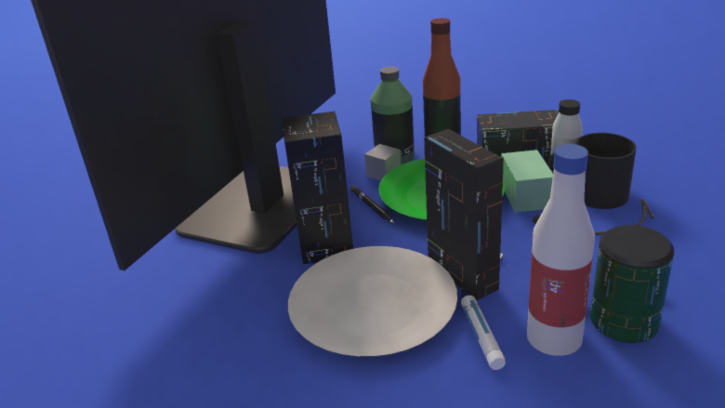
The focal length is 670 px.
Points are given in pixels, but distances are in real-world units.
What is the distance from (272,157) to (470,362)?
1.431 ft

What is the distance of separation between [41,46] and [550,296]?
1.675 m

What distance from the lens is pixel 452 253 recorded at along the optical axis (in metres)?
0.813

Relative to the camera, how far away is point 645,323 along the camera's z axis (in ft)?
2.312

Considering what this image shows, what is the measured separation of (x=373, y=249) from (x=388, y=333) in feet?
0.487

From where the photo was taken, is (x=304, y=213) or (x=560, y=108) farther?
(x=560, y=108)

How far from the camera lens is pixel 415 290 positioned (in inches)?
32.38

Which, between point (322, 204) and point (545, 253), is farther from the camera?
point (322, 204)

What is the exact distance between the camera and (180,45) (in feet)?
2.640

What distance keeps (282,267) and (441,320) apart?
244 mm

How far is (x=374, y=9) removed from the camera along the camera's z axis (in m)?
1.918

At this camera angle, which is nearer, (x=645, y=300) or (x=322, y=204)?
(x=645, y=300)

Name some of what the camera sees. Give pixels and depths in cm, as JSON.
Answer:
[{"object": "monitor", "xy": [186, 88], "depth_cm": 82.7}, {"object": "box", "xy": [318, 184], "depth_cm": 83.4}, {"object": "block", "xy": [526, 180], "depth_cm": 93.2}, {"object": "bottle", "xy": [561, 259], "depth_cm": 65.1}]

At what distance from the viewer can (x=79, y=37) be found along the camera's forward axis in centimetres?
66.8

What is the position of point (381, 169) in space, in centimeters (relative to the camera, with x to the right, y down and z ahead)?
(3.0, -5.4, 105.6)

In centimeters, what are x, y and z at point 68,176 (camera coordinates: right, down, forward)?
(-50.9, -4.8, 116.7)

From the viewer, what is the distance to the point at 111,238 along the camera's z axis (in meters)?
0.759

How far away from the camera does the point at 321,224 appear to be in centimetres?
86.5
